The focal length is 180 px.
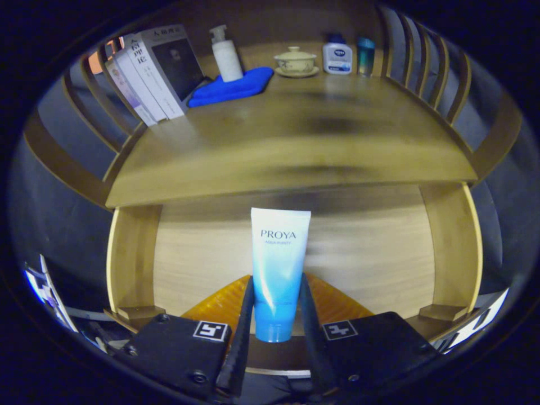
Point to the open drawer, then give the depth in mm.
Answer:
[207, 253], 244 mm

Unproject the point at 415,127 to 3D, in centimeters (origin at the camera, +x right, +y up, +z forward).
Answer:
(19.5, 11.8, 16.2)

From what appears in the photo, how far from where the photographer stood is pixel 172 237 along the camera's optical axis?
0.864 feet

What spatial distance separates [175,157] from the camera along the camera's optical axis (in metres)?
0.20

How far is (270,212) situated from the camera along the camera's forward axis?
0.378ft

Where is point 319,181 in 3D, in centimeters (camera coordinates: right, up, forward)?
(4.1, 2.0, 14.7)

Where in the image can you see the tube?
(278,270)

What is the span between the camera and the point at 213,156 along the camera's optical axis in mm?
182

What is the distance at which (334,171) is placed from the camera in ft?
0.49

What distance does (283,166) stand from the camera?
0.522ft

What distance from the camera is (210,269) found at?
232 mm

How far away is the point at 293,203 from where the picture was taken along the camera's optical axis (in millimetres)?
258

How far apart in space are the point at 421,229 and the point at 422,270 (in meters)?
0.07

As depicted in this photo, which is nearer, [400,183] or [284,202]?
[400,183]

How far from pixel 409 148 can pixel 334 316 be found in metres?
0.20

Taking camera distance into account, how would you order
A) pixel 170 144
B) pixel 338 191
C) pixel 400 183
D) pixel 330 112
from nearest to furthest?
pixel 400 183 < pixel 330 112 < pixel 170 144 < pixel 338 191

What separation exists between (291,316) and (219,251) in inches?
6.29

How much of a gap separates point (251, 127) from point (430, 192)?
28.5 centimetres

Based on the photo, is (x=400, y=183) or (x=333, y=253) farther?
(x=333, y=253)

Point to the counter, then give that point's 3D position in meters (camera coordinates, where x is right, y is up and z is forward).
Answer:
[297, 140], at (0.027, 0.072, 0.173)
